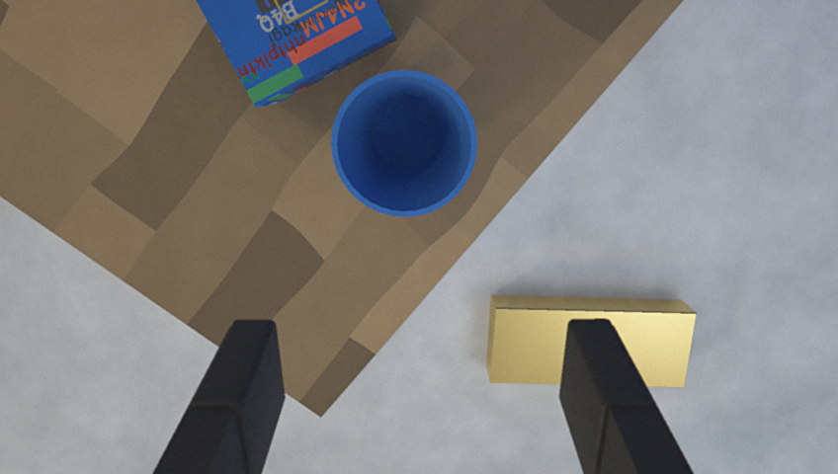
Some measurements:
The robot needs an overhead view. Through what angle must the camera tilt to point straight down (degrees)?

15

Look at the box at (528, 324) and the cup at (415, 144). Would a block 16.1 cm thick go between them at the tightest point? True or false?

False

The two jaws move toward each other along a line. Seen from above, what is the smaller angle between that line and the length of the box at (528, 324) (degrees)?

2

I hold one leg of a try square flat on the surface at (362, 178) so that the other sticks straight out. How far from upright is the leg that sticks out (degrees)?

83

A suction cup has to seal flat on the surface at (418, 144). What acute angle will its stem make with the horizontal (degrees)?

90

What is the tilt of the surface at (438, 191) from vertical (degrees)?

7

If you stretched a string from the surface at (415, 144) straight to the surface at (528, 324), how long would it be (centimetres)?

14.1

